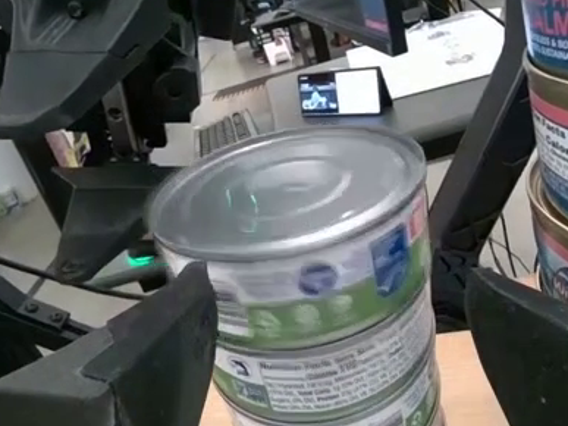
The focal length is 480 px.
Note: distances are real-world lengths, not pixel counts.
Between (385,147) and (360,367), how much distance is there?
0.063m

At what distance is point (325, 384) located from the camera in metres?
0.136

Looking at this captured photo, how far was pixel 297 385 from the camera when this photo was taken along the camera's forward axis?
0.450 ft

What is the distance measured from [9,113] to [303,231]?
0.296 feet

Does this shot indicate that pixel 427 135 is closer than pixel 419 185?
No

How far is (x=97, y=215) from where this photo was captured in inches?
7.01

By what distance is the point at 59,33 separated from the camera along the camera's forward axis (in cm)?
14.7

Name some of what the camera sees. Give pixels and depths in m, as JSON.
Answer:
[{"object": "top tin", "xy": [303, 254], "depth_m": 0.107}]

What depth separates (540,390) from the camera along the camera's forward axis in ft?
0.251

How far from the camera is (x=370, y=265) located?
0.377 feet

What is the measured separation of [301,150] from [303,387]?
6.8cm

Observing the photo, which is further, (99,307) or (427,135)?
(99,307)

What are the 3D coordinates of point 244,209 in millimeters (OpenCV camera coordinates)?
(-10, -1, 122)

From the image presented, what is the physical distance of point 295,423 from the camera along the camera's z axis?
0.145 meters

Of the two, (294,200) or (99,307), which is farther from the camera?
(99,307)

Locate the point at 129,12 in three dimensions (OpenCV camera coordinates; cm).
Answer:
(-5.0, -6.5, 15.4)

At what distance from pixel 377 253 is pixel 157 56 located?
0.492 feet

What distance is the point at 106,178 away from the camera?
0.615ft
